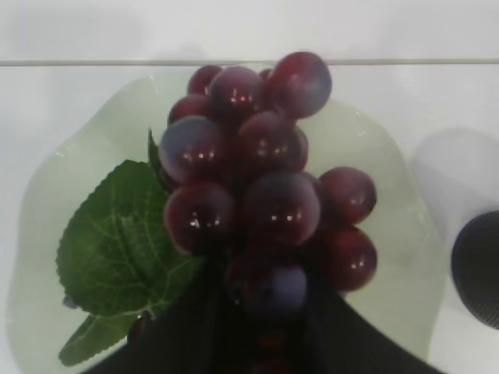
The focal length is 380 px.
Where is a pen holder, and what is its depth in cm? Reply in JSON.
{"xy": [477, 269], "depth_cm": 23.2}
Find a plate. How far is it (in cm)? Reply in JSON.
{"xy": [374, 156], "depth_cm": 26.9}
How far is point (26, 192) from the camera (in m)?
0.248
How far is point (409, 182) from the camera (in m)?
0.267
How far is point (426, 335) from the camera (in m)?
0.245
